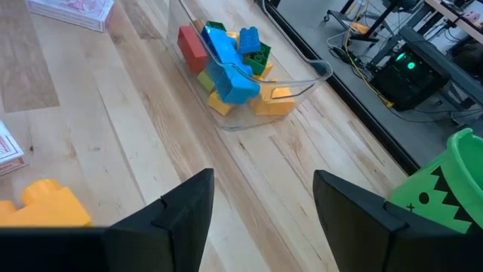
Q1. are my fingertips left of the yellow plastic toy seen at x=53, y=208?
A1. no

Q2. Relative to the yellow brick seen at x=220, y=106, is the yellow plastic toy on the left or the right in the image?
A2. left

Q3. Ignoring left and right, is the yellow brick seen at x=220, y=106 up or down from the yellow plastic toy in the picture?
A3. up

